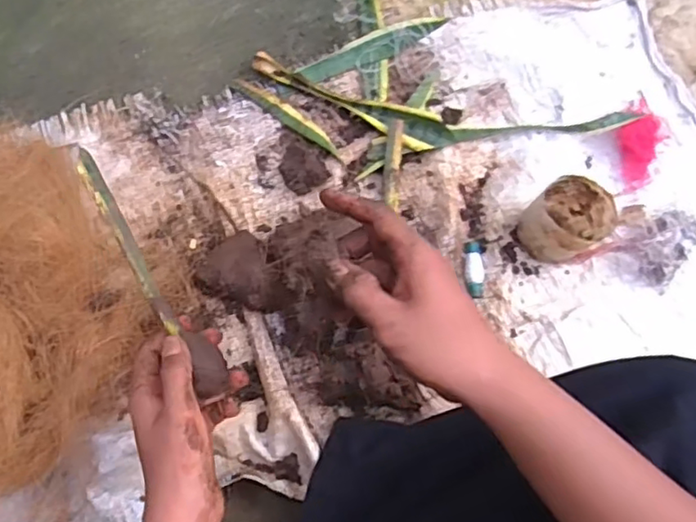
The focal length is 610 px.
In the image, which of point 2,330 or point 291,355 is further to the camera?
point 291,355

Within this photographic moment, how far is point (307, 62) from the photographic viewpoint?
72.2 centimetres

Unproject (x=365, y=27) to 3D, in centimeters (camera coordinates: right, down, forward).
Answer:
(2.0, -28.3, 73.1)

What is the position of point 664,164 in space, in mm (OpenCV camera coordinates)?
(344, -109, 715)

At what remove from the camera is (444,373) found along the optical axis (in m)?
0.370

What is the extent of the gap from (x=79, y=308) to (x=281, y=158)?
0.274 meters

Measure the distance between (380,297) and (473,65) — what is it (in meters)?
0.456

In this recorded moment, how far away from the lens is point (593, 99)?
72.2 centimetres

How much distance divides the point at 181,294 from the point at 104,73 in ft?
0.971

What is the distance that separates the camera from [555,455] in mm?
364

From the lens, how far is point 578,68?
73.3cm

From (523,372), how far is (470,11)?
517 mm

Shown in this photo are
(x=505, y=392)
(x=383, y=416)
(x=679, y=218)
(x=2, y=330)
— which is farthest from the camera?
(x=679, y=218)

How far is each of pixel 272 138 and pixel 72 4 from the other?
0.316 m

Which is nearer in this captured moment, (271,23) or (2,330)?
(2,330)

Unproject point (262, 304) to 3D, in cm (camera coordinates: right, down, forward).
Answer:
(-8.9, 4.3, 61.9)

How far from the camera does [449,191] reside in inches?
27.14

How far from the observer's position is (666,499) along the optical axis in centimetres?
34.9

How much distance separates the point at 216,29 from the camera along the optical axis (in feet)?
2.387

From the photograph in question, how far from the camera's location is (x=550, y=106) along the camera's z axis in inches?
28.20

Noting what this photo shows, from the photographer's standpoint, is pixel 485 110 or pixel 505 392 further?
pixel 485 110

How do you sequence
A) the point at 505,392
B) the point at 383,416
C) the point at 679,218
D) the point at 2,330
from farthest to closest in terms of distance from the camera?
the point at 679,218 > the point at 383,416 > the point at 2,330 > the point at 505,392

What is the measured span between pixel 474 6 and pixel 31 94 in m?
0.538
